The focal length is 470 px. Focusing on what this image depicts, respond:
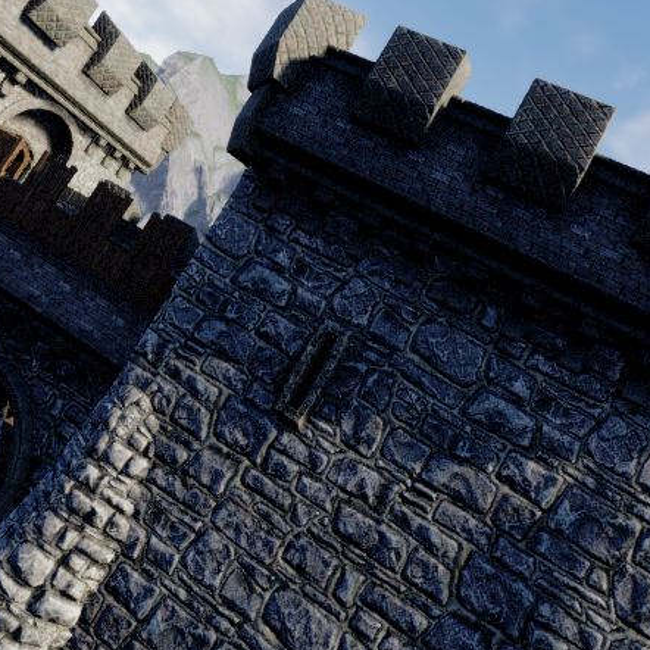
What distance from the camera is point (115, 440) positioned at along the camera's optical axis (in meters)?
8.64

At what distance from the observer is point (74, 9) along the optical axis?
13.4m

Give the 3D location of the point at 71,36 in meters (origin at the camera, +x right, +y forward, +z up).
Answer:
(-7.82, 13.87, 8.95)

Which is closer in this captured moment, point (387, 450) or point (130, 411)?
point (387, 450)

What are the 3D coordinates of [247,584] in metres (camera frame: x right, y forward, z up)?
(-1.24, 8.17, -4.17)

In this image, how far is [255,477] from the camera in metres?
8.35

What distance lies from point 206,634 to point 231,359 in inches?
173

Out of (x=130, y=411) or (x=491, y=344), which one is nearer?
(x=491, y=344)

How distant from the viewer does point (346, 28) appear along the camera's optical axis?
8.67 m

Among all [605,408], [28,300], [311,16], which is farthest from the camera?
[28,300]

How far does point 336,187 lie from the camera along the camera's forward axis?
826 cm

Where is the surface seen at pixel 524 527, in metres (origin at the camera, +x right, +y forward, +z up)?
(3.09, 7.55, -3.08)

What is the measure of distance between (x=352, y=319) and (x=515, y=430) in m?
3.21

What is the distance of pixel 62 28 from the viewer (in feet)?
44.4

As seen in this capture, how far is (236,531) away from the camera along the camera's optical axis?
8.30 m

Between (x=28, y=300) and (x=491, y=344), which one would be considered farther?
(x=28, y=300)

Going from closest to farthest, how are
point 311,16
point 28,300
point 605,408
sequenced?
point 605,408
point 311,16
point 28,300

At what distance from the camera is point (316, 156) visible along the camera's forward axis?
8283mm

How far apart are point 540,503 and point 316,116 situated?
755cm

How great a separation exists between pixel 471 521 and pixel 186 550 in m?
4.74

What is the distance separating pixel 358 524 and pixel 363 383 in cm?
224

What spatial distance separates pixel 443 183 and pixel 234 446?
5.83m

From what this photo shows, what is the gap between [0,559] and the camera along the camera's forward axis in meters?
8.43
